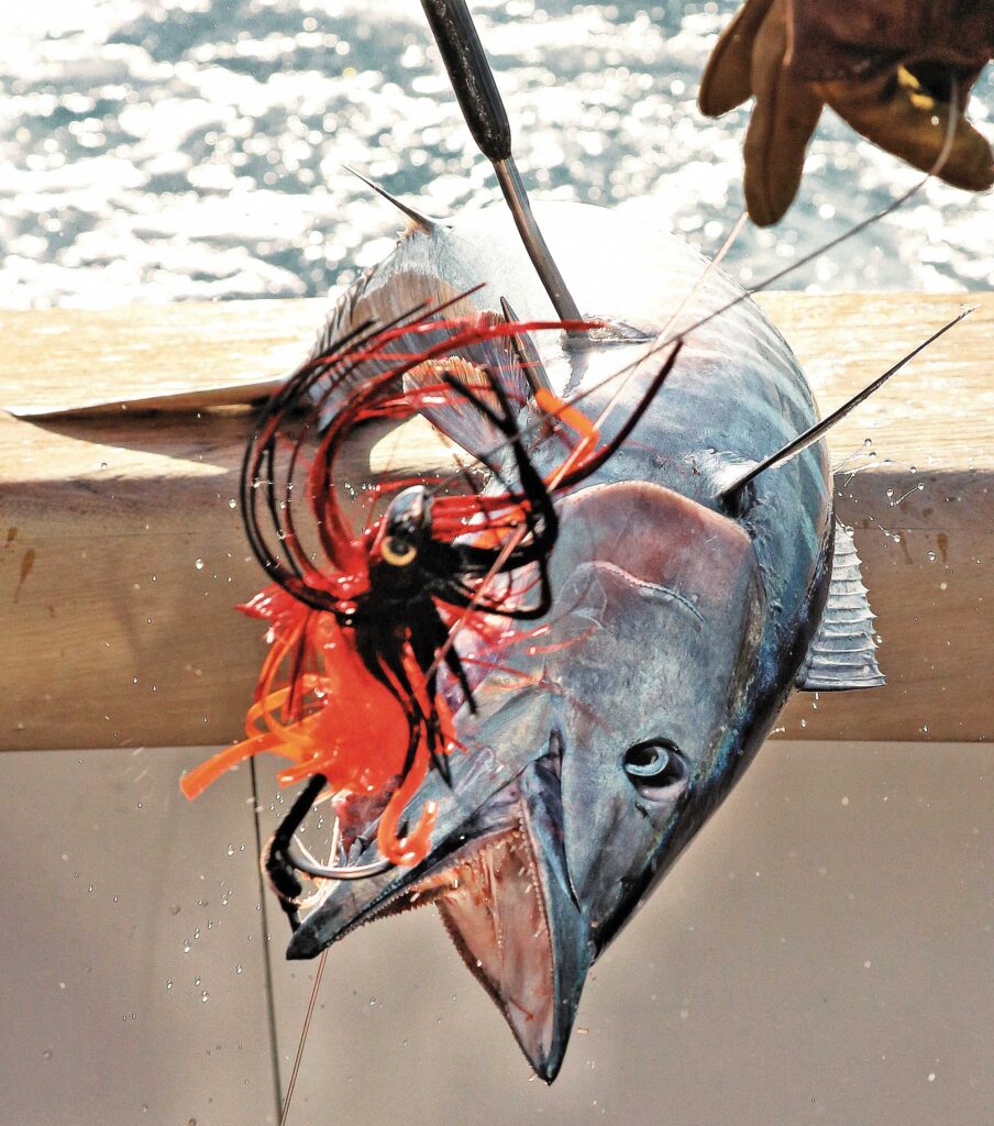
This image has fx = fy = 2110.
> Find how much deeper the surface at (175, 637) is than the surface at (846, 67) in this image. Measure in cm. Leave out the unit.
61.4
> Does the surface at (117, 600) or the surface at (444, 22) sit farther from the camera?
surface at (117, 600)
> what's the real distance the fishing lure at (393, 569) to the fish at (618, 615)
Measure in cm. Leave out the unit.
14.9
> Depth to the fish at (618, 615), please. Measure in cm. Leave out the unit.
99.4
